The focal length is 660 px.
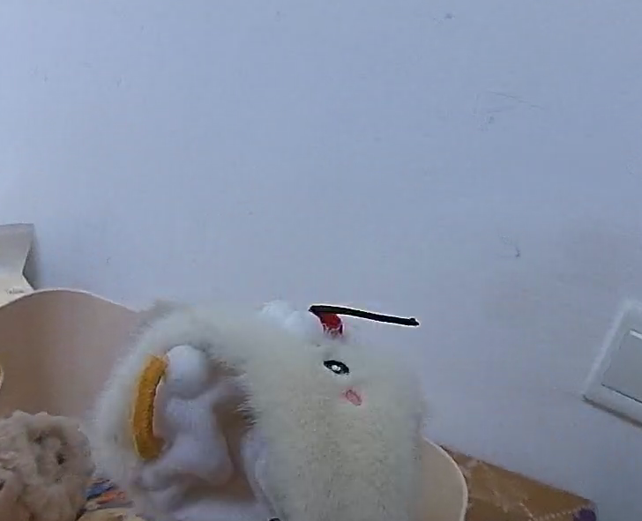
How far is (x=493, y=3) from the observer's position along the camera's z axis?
406mm

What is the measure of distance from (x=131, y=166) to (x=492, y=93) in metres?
0.293

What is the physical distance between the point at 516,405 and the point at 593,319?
9.7 centimetres

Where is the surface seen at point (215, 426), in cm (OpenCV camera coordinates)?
(-2.3, 3.6, 13.9)

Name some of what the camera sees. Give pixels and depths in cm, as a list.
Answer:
- beige cloth ball (31, 480): 29.4 cm
- fluffy white plush toy (331, 436): 11.7 cm

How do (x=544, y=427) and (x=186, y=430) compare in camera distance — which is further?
(x=544, y=427)

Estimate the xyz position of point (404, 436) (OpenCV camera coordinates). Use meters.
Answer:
(0.016, 0.034, 0.124)

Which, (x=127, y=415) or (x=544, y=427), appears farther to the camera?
(x=544, y=427)

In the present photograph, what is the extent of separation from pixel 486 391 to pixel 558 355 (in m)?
0.066

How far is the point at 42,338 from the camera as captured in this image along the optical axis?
16.15 inches

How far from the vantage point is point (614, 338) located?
452mm

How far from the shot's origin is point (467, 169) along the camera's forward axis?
45.1 centimetres

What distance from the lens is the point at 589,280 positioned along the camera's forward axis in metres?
0.448

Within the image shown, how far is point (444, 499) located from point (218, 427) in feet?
0.723

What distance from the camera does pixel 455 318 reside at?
0.492 meters

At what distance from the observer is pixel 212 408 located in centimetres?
13.8

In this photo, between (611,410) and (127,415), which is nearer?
(127,415)

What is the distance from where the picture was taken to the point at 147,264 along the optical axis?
1.848 feet
